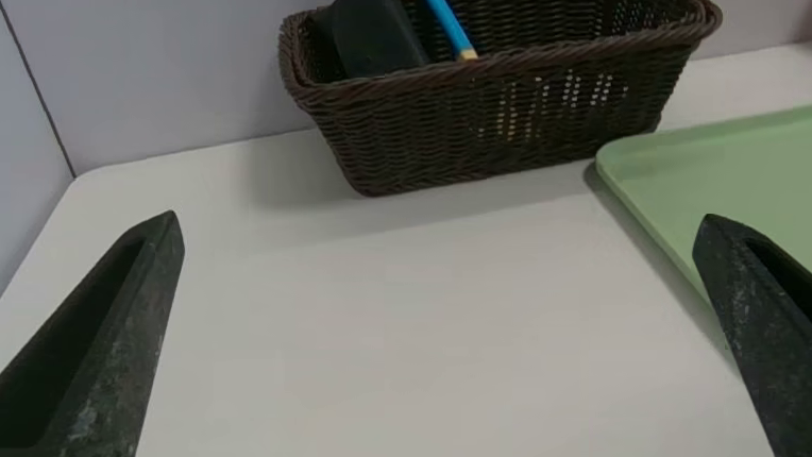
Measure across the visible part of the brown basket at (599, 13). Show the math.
Actual size ≈ 25.8 cm
Opposite edges: (304, 109), (703, 38)
Size in pixels = sqrt((703 - 304)^2 + (109 - 38)^2) = 405 px
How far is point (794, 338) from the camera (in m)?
0.091
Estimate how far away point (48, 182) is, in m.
0.603
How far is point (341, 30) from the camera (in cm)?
53.5
